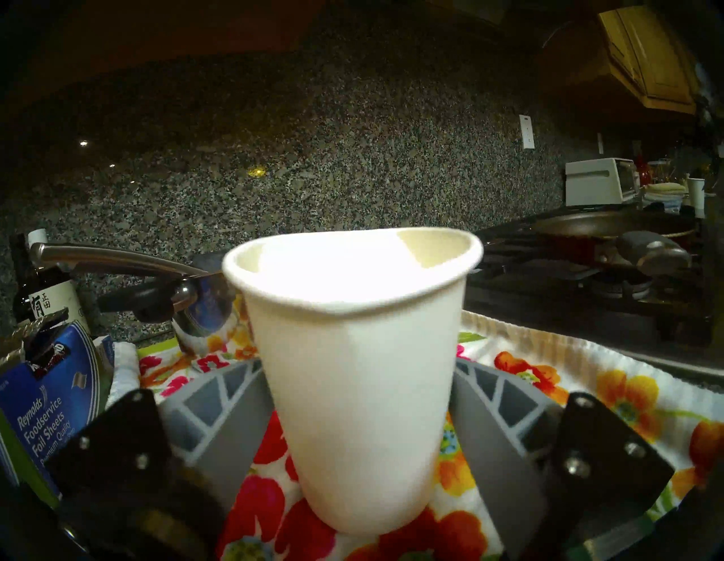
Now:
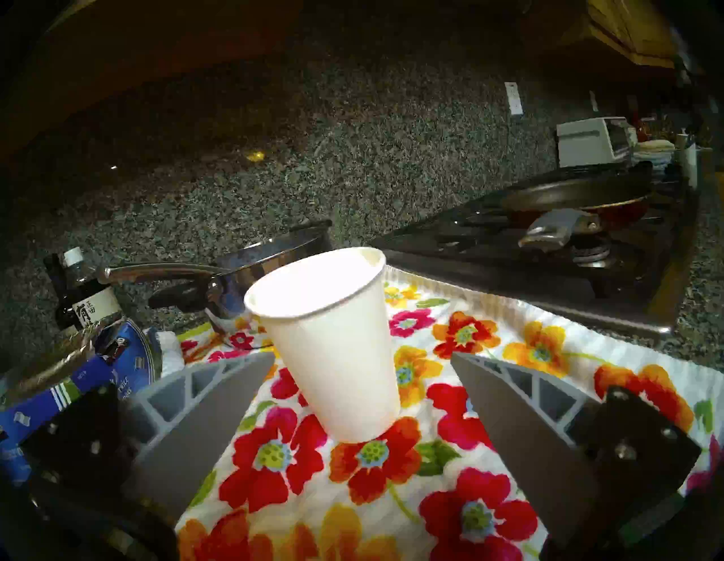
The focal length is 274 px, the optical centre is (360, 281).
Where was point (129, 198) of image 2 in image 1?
[110, 183]
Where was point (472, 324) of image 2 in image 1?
[529, 370]
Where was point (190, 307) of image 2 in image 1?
[148, 315]
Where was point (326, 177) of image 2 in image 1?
[333, 188]
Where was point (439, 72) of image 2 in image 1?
[457, 95]
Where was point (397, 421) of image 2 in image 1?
[444, 517]
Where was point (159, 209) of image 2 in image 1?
[141, 198]
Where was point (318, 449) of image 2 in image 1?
[321, 558]
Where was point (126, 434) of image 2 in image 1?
on the gripper
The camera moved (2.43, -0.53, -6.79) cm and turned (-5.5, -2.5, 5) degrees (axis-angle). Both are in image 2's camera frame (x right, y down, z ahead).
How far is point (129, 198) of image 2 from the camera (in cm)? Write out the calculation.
Match in image 1: (110, 183)
Lens distortion: too large to triangulate
Estimated depth ≈ 42.7 cm
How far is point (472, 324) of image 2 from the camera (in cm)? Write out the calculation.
Match in image 1: (529, 370)
Lens distortion: too large to triangulate
Estimated depth ≈ 24.3 cm
